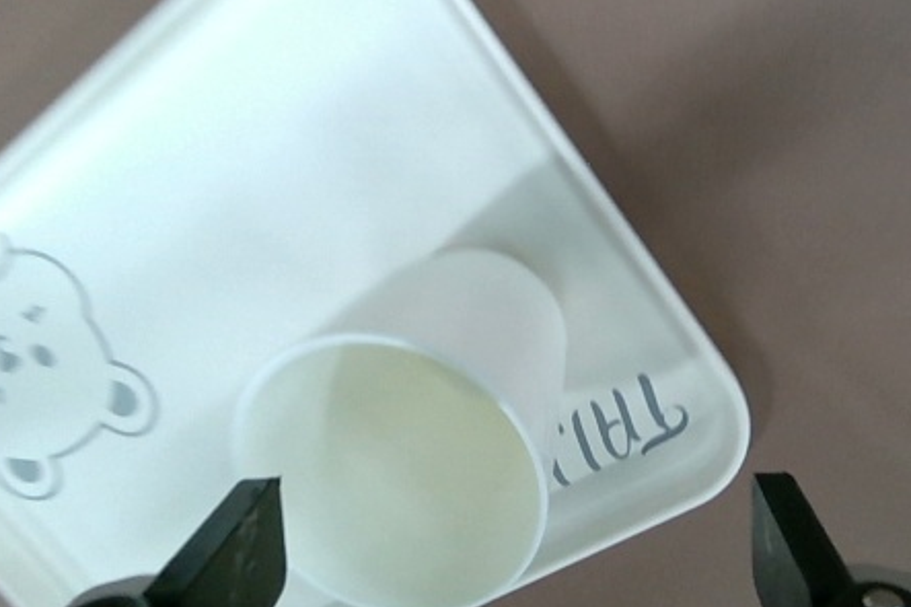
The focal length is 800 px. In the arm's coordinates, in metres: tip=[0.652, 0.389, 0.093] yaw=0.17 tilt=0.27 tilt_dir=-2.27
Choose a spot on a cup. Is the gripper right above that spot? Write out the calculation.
Cup: pixel (457, 338)
Spot straight below the gripper: (535, 446)
Offset right in the picture ≈ -0.020 m
Offset up in the picture ≈ 0.022 m
Picture right, in the arm's axes = (cos(yaw), sin(yaw)) = (cos(0.17), sin(0.17)) = (0.986, 0.169)
Picture up, in the arm's axes = (-sin(yaw), cos(yaw)) = (-0.169, 0.986)
Move = offset right · picture right + offset up · picture up = -0.020 · (0.986, 0.169) + 0.022 · (-0.169, 0.986) = (-0.023, 0.018) m
Goal = tip + move = (0.652, 0.389) + (-0.023, 0.018) = (0.629, 0.407) m
Distance to move = √((-0.023)² + 0.018²) = 0.029 m
Lined up (within 0.02 m)? 0.029 ≥ 0.02, so no
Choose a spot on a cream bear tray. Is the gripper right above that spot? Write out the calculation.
Cream bear tray: pixel (315, 118)
Spot straight below the gripper: (535, 446)
Offset right in the picture ≈ -0.086 m
Offset up in the picture ≈ 0.058 m
Picture right, in the arm's axes = (cos(yaw), sin(yaw)) = (cos(0.17), sin(0.17)) = (0.986, 0.169)
Picture up, in the arm's axes = (-sin(yaw), cos(yaw)) = (-0.169, 0.986)
Move = offset right · picture right + offset up · picture up = -0.086 · (0.986, 0.169) + 0.058 · (-0.169, 0.986) = (-0.095, 0.043) m
Goal = tip + move = (0.652, 0.389) + (-0.095, 0.043) = (0.557, 0.432) m
Distance to move = √((-0.095)² + 0.043²) = 0.104 m
Lined up (within 0.02 m)? 0.104 ≥ 0.02, so no
